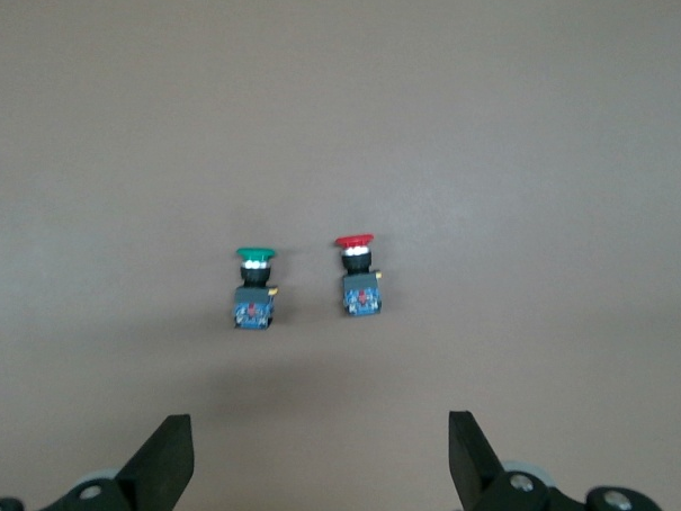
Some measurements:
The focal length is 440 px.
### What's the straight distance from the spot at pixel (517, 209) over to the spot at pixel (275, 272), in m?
0.257 m

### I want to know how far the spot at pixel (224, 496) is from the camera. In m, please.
0.452 m

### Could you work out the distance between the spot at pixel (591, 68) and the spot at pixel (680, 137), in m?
0.116 m

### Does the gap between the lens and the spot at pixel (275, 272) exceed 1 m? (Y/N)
N

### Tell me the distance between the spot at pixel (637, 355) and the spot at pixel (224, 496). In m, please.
0.456 m

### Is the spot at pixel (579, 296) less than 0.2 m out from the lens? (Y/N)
N

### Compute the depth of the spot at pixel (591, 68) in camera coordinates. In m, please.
0.439 m

